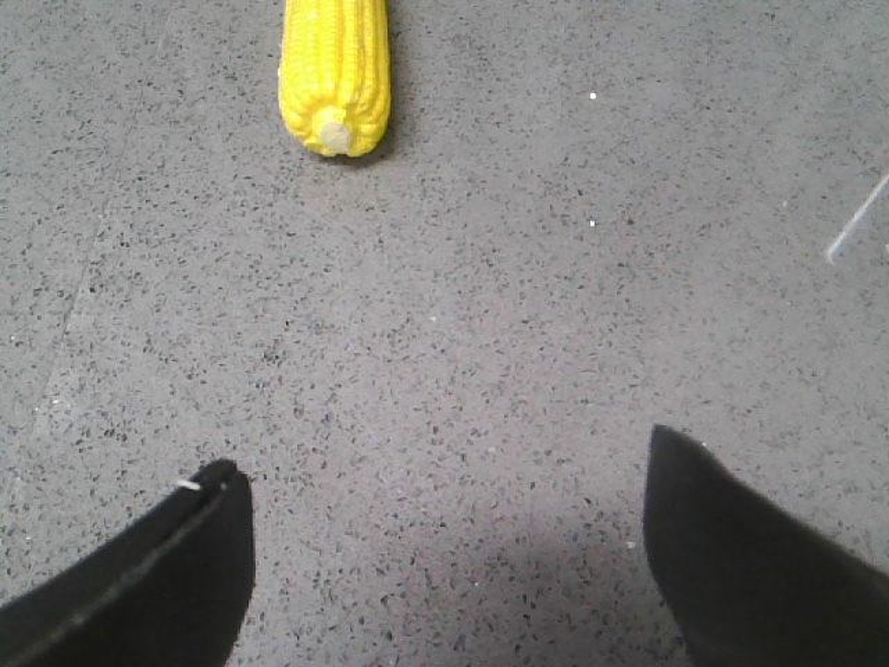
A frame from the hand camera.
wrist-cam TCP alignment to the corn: left 4.9 cm, then up 5.6 cm
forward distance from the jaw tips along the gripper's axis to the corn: 20.8 cm
